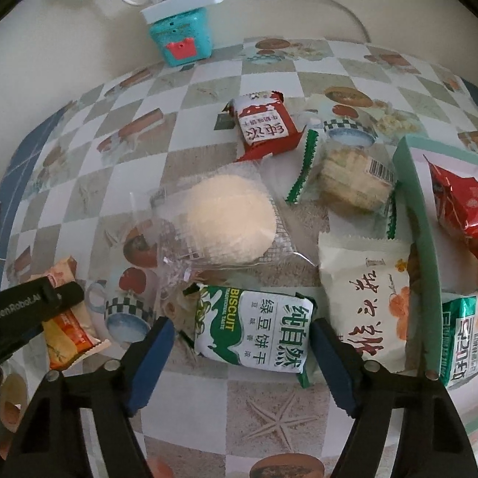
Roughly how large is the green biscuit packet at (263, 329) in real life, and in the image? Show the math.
True size ≈ 6.0 cm
Endpoints: (195, 322), (308, 335)
Size in pixels = √((308 − 195)² + (335 − 322)²) = 114 px
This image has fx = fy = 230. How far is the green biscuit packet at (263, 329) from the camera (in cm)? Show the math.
Distance = focal length × true size / size in pixels = 230 × 6.0 / 114 = 12.1 cm
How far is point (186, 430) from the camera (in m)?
0.124
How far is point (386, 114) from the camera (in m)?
0.160
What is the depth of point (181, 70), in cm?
23.6
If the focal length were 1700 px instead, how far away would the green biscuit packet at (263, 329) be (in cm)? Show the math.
Distance = focal length × true size / size in pixels = 1700 × 6.0 / 114 = 89.5 cm
